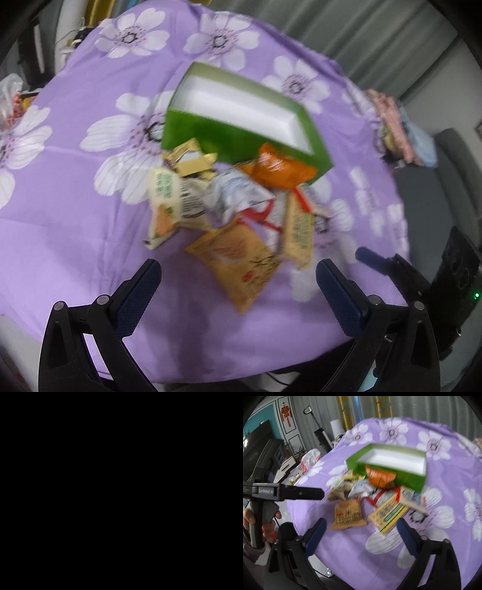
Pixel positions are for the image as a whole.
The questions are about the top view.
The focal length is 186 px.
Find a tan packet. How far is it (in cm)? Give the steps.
Position in the image: (241, 259)
Edge pixels: (213, 231), (262, 290)
Size in the image = sqrt((262 - 213)^2 + (290 - 231)^2) = 77 px
Physical size: about 8.0 cm
Distance = focal length * physical size / size in the image = 186 * 8.0 / 77 = 19.3 cm
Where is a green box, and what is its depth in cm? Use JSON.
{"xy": [241, 133], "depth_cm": 22.1}
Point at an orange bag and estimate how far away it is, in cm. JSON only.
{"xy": [280, 170], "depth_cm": 21.3}
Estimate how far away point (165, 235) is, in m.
0.167
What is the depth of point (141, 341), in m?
0.121
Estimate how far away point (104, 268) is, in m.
0.138
